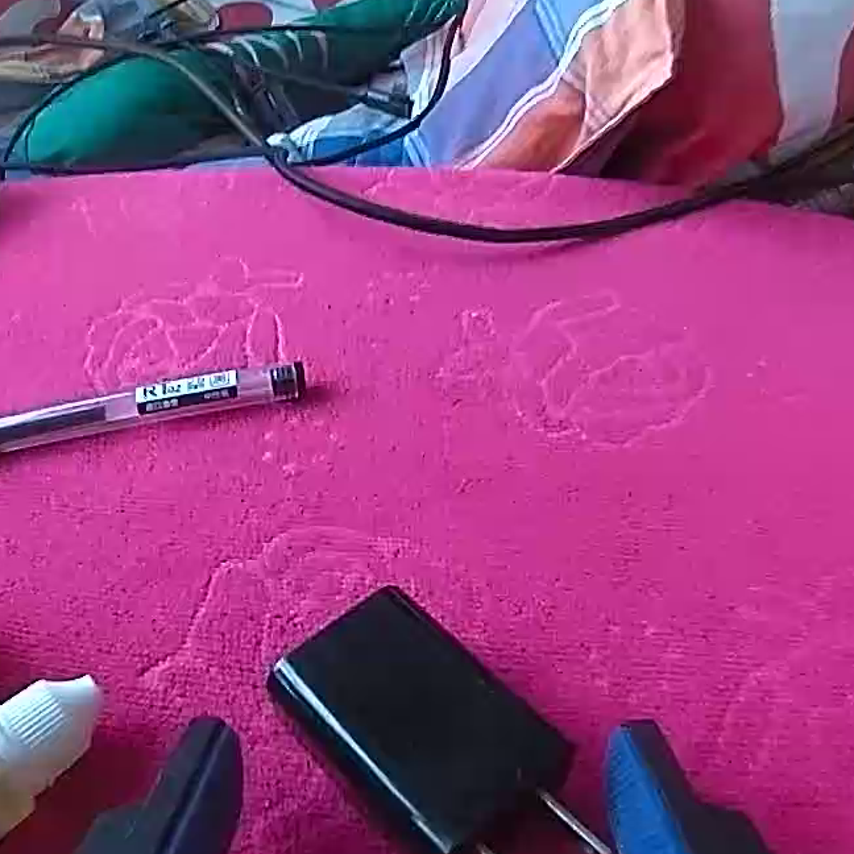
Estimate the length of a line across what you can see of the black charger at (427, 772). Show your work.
Physical size: about 2.9 cm
Endpoints: (375, 822), (514, 692)
Size in the image = sqrt((514 - 375)^2 + (822 - 692)^2) = 190 px
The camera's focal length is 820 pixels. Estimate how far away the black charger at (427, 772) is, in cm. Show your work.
Depth = focal length * physical size / size in the image = 820 * 2.9 / 190 = 12.5 cm
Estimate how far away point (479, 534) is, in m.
0.168
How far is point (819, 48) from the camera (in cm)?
21.7
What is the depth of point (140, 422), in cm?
18.8
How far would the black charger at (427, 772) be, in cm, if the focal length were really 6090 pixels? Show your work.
Depth = focal length * physical size / size in the image = 6090 * 2.9 / 190 = 93.0 cm
